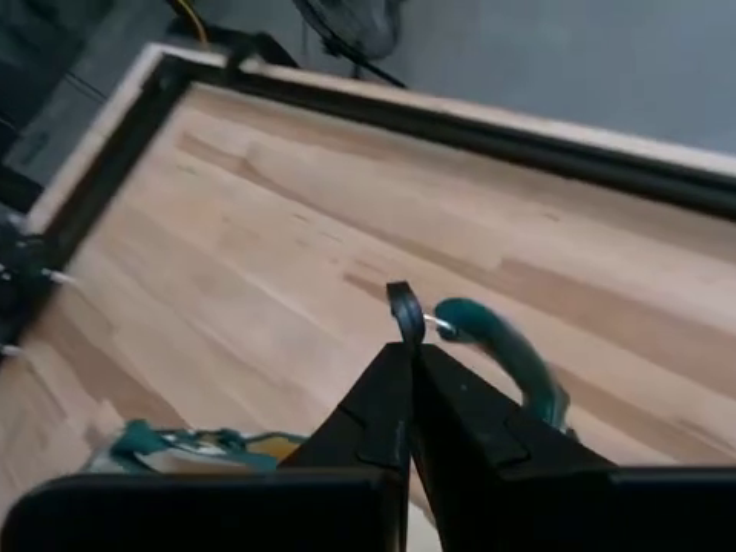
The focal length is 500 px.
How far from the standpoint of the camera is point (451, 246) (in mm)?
381

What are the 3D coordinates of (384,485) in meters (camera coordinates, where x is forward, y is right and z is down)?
(0.035, 0.001, 0.015)

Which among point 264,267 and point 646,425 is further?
point 264,267

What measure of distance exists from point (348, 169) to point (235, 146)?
17.5 cm

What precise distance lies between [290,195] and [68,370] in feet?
1.068

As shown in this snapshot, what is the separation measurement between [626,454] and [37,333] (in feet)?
2.143

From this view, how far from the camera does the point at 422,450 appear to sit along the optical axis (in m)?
0.092

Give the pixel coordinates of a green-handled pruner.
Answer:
(494, 341)

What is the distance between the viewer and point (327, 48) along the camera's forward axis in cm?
148.3

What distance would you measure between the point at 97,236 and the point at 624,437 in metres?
0.624

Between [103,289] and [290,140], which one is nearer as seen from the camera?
[290,140]

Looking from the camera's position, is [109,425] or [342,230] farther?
[109,425]

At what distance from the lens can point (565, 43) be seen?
1452 mm

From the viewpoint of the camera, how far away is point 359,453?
0.061 meters

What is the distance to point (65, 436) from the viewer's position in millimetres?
515

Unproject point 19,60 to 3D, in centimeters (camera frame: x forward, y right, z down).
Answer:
(291.7, -205.9, -127.0)

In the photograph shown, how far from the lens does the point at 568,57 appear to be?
1.426 metres

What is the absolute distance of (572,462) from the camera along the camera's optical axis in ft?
0.191
